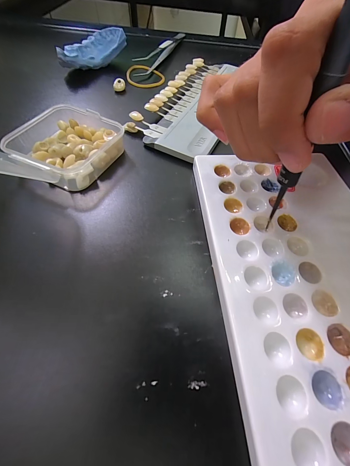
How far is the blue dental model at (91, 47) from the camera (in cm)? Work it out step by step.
Edges: (60, 64), (126, 37)
Actual size: about 7.1 cm
Size in the image = sqrt((126 - 60)^2 + (64 - 37)^2) = 71 px
Focal length: about 230 px
Depth = focal length * actual size / size in the image = 230 * 7.1 / 71 = 23.0 cm
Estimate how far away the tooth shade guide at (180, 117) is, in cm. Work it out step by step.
Edges: (200, 58), (176, 158)
Actual size: about 9.0 cm
Size in the image = sqrt((200 - 176)^2 + (158 - 58)^2) = 103 px
Depth = focal length * actual size / size in the image = 230 * 9.0 / 103 = 20.1 cm
